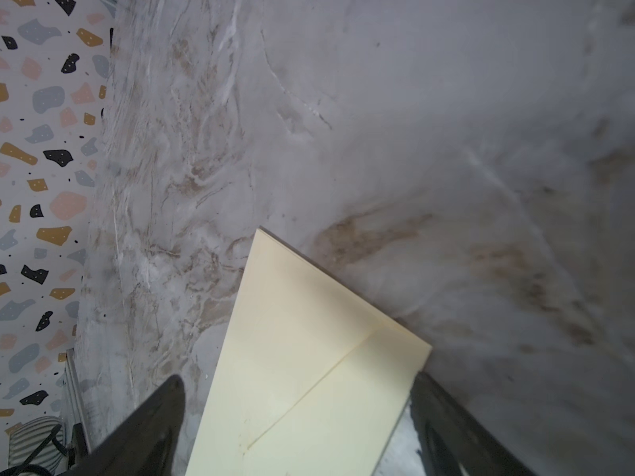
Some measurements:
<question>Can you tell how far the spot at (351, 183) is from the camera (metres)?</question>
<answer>approx. 0.124 metres</answer>
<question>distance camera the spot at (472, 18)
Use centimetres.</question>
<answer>approx. 9.7 centimetres</answer>
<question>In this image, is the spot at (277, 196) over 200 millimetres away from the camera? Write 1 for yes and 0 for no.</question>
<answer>0</answer>
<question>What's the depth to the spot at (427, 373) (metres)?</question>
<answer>approx. 0.097 metres</answer>
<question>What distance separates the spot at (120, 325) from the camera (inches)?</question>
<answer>approx. 13.0 inches</answer>
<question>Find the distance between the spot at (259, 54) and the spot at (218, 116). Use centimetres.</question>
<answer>approx. 5.5 centimetres</answer>
